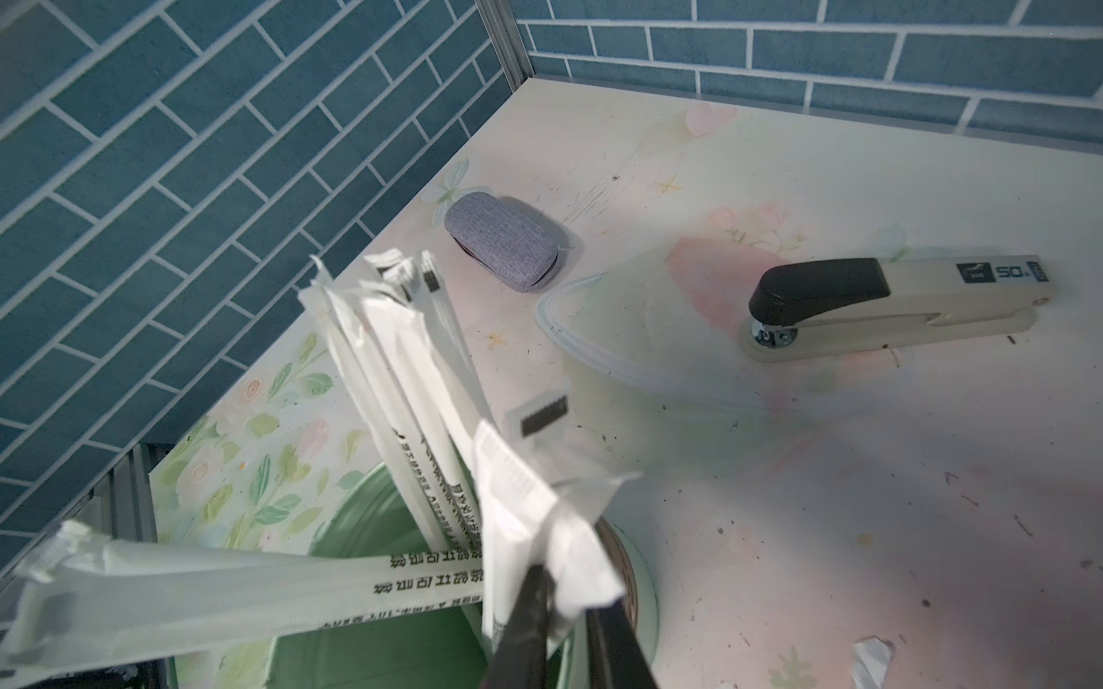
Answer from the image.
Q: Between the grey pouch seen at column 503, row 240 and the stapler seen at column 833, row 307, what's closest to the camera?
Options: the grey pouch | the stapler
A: the stapler
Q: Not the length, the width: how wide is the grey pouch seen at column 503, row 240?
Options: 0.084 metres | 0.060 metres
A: 0.060 metres
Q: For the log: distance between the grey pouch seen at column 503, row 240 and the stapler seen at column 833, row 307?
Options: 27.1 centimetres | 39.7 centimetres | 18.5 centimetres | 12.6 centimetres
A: 27.1 centimetres
